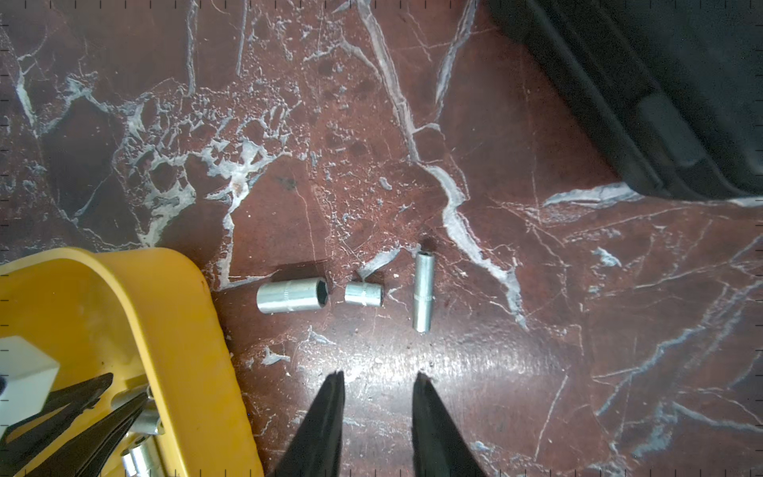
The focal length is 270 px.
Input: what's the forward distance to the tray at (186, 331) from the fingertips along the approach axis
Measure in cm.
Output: 6.9
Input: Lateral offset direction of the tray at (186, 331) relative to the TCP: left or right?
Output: left
